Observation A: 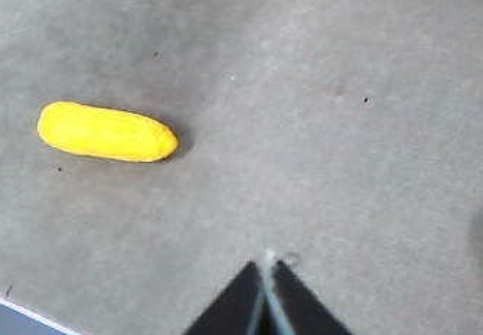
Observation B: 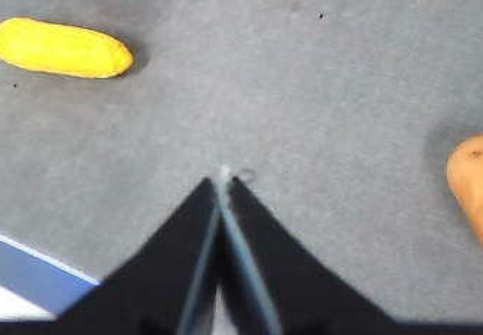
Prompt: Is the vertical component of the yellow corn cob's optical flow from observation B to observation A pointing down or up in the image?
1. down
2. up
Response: 1

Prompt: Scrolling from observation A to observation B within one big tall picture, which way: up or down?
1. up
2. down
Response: 2

